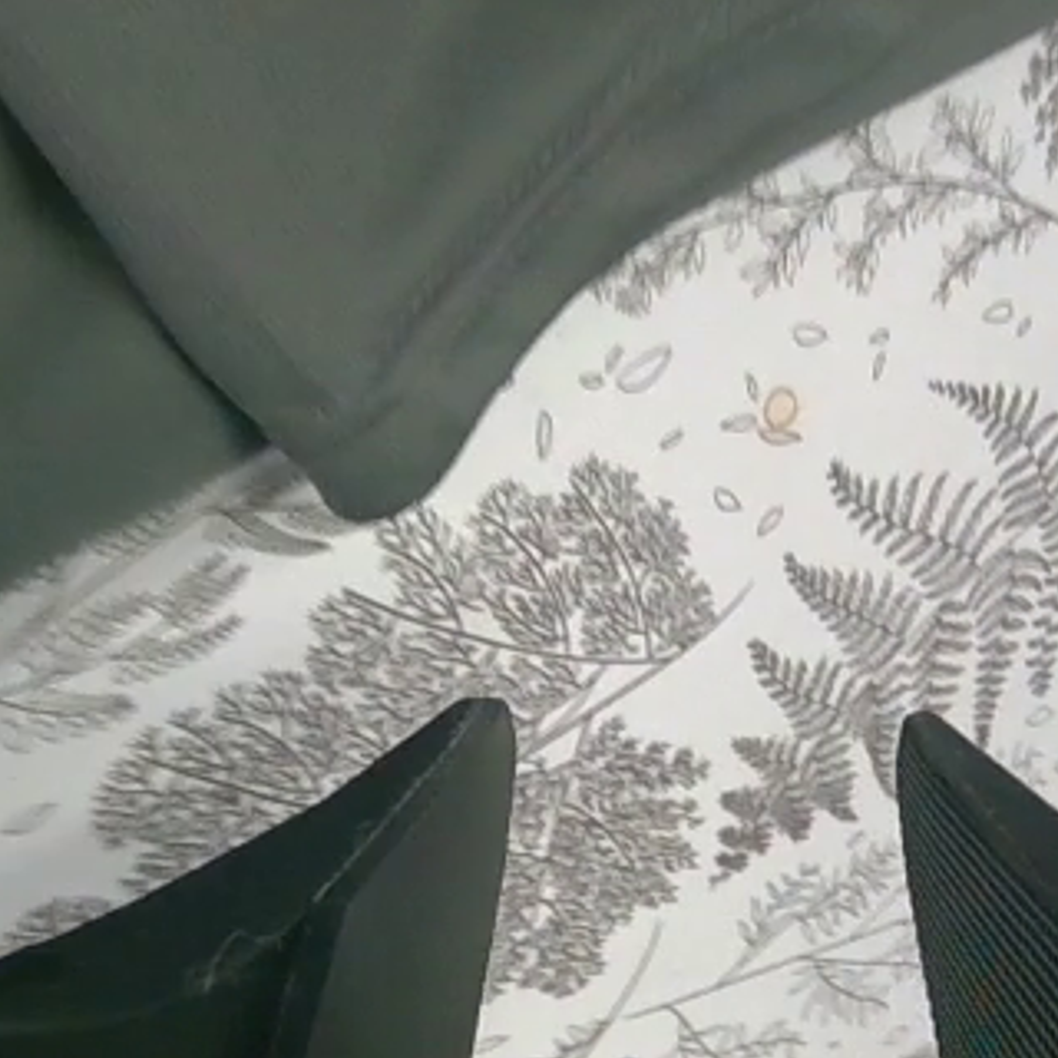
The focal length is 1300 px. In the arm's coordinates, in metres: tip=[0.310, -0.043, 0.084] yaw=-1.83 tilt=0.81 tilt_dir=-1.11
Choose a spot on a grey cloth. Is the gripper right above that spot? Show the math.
Grey cloth: at (375, 51)
Where the gripper would land: (419, 560)
Gap right in the picture ≈ -0.012 m
Gap up in the picture ≈ 0.073 m
Picture right, in the arm's axes = (cos(yaw), sin(yaw)) = (cos(-1.83), sin(-1.83)) = (-0.256, -0.967)
Picture up, in the arm's axes = (-sin(yaw), cos(yaw)) = (0.967, -0.256)
Move = gap right × picture right + gap up × picture up = -0.012 × (-0.256, -0.967) + 0.073 × (0.967, -0.256) = (0.074, -0.007) m
Goal = tip + move = (0.310, -0.043) + (0.074, -0.007) = (0.384, -0.050) m
Distance to move = √(0.074² + (-0.007)²) = 0.074 m
Lined up (within 0.02 m)? 0.074 ≥ 0.02, so no
